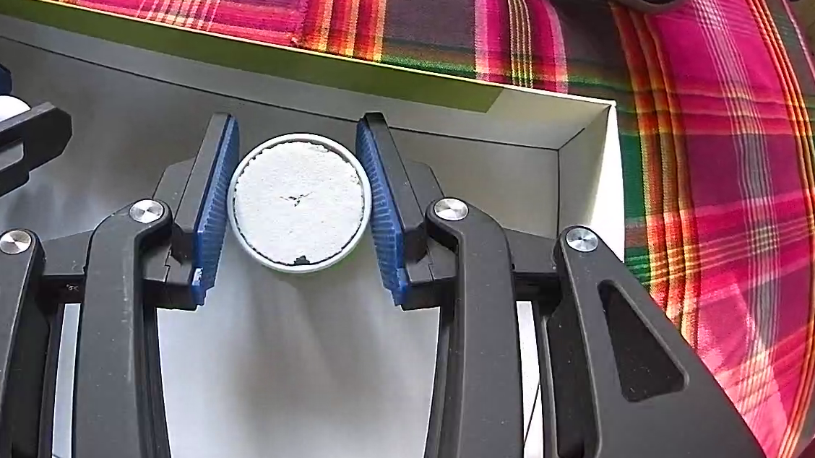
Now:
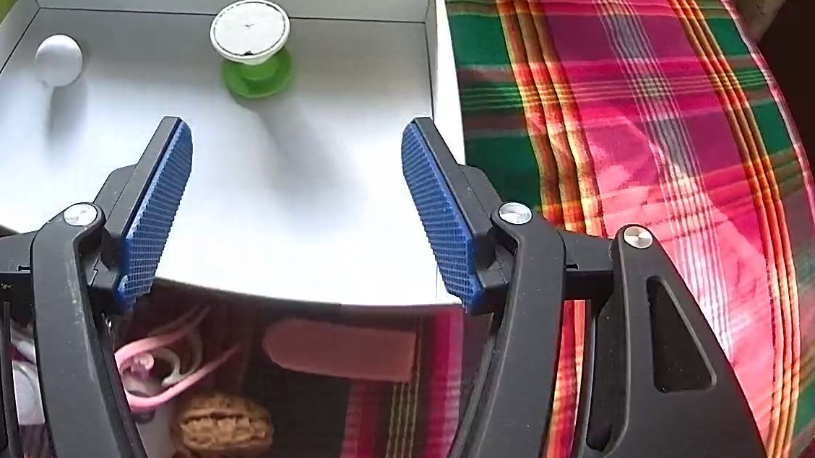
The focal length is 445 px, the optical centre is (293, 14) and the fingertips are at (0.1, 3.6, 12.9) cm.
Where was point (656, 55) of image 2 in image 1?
[774, 193]
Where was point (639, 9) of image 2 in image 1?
[766, 125]
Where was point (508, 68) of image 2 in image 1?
[641, 223]
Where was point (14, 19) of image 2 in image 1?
out of view
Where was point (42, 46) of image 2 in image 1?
out of view
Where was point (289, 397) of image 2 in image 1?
out of view
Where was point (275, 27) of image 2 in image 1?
[347, 203]
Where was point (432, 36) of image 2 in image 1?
[575, 182]
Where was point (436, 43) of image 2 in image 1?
[587, 201]
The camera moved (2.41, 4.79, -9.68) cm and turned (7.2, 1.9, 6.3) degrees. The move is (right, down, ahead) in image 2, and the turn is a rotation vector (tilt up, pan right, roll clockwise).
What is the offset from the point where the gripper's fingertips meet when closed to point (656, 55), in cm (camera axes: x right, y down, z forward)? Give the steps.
Same point in image 1: (774, 193)
Lens distortion: too large to triangulate
Depth ≈ 19.3 cm
Right of the camera ≈ 21.0 cm
Down from the camera ≈ 2.4 cm
Offset = (right, down, depth) − fingertips = (21.0, 2.4, 19.3) − (0.1, 3.6, 12.9) = (20.9, -1.2, 6.4) cm
Is that point where the fingertips would close? no
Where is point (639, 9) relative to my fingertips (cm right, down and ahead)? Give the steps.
Same point in image 1: (766, 125)
Lens distortion: too large to triangulate
Depth ≈ 21.9 cm
Right of the camera ≈ 21.9 cm
Down from the camera ≈ -0.3 cm
Offset = (right, down, depth) − fingertips = (21.9, -0.3, 21.9) − (0.1, 3.6, 12.9) = (21.8, -3.9, 9.0) cm
Is that point where the fingertips would close? no
